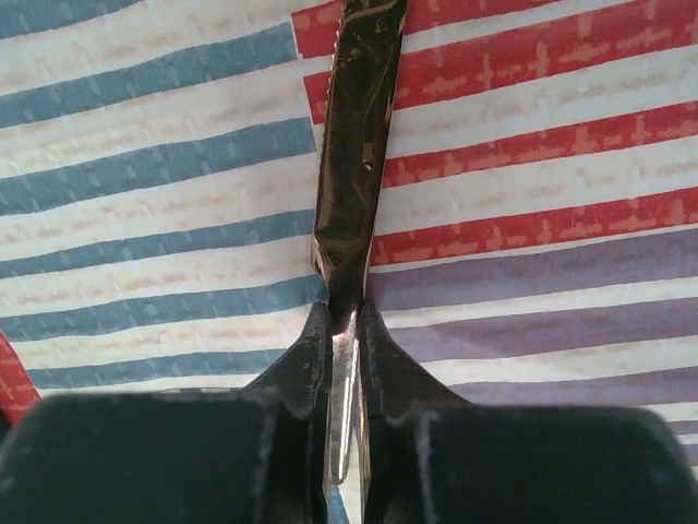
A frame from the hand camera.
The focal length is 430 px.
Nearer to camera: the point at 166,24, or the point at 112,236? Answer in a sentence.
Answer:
The point at 166,24 sits closer.
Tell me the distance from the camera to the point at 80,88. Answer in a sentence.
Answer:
That's 12.9 cm.
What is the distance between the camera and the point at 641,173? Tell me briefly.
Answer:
Around 12.0 cm.
